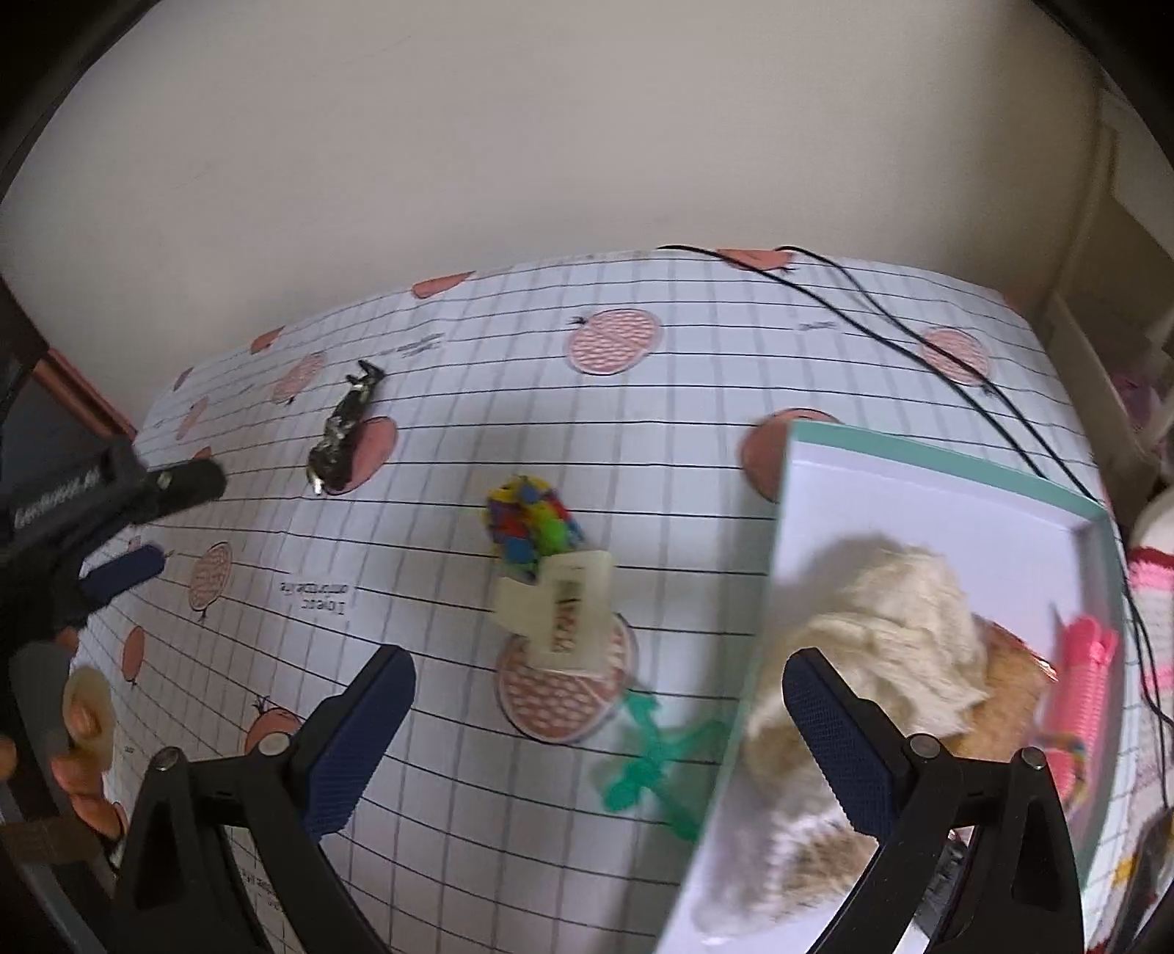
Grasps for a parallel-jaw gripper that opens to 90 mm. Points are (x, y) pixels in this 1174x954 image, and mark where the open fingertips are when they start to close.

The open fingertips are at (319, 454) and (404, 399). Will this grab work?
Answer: Yes

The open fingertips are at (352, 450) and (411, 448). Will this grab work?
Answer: No

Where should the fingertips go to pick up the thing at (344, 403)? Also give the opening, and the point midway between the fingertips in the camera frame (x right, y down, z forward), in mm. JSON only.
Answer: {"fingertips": [[313, 495], [393, 402]], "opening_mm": 89, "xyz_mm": [-173, -50, 288]}

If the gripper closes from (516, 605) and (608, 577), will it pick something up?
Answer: No

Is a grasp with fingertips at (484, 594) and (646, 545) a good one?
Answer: Yes

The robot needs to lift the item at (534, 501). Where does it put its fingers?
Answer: [[494, 601], [638, 562]]

